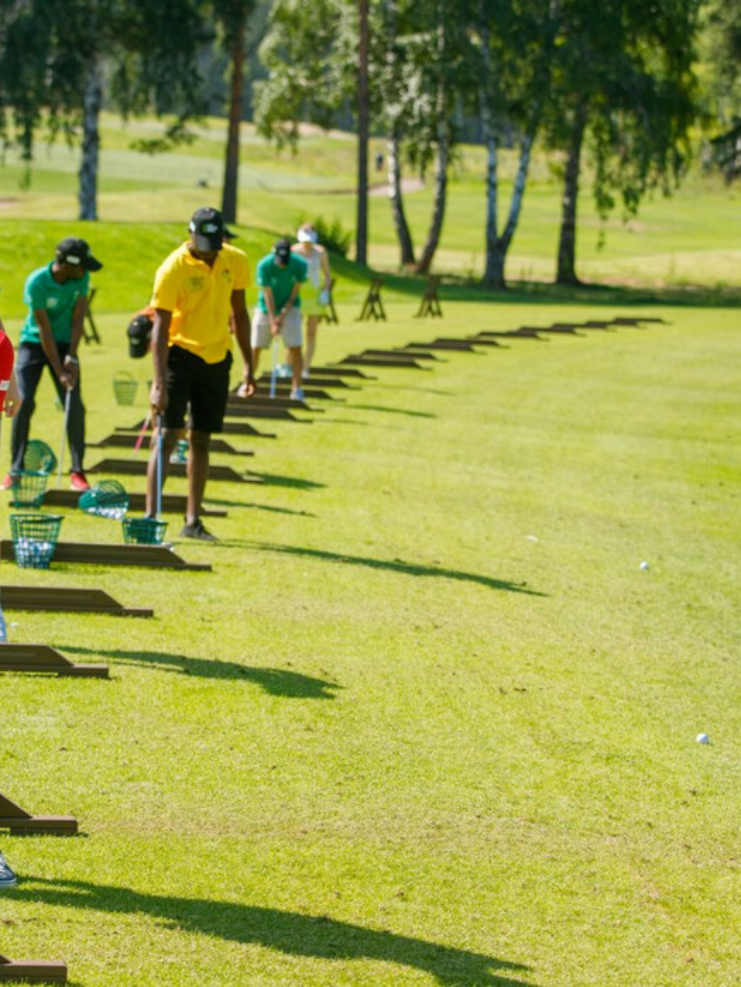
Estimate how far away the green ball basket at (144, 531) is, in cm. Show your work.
Endpoints: (121, 528), (166, 530)
Physical size ≈ 34.2 cm
Apparent size = √((166 − 121)² + (530 − 528)²) = 45 px
Focal length ≈ 1830 px
Depth = focal length × physical size / apparent size = 1830 × 34.2 / 45 = 1390.8 cm
